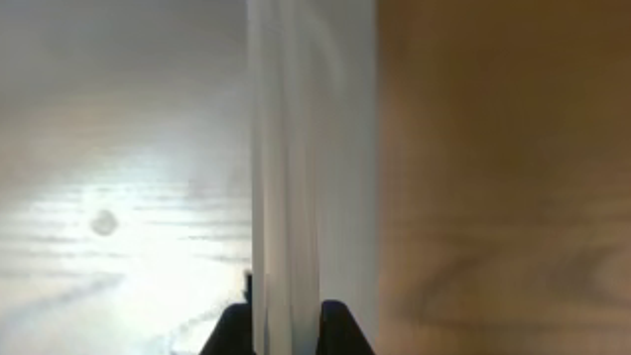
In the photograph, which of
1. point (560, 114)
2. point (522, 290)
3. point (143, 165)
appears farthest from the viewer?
point (522, 290)

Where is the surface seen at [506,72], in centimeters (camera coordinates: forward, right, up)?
(32.0, 9.4, 5.2)

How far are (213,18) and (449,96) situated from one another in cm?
12.2

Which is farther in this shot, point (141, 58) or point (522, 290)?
point (522, 290)

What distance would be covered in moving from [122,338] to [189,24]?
17.5cm

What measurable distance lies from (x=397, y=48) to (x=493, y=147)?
76 mm

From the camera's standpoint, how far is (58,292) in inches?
13.04

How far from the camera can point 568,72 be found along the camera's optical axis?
12.82 inches

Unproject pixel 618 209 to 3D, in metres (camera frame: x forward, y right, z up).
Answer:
(0.366, 0.166, -0.017)

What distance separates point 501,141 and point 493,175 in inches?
0.75

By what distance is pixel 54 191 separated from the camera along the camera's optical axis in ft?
1.01

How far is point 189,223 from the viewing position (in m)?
0.33

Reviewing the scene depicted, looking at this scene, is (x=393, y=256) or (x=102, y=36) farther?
(x=393, y=256)

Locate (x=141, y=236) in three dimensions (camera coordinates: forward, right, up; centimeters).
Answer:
(32.5, -8.8, -3.0)

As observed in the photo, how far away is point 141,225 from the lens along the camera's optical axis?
322 mm

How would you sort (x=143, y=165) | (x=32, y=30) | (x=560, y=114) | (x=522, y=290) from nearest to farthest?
(x=32, y=30) < (x=143, y=165) < (x=560, y=114) < (x=522, y=290)

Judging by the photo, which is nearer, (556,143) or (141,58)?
(141,58)

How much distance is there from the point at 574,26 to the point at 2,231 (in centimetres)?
29.7

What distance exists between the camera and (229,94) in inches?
11.81

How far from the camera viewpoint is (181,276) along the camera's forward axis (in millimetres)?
339

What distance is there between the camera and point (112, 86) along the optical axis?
290 mm

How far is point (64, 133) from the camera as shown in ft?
0.97

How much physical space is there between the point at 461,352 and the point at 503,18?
0.20 m
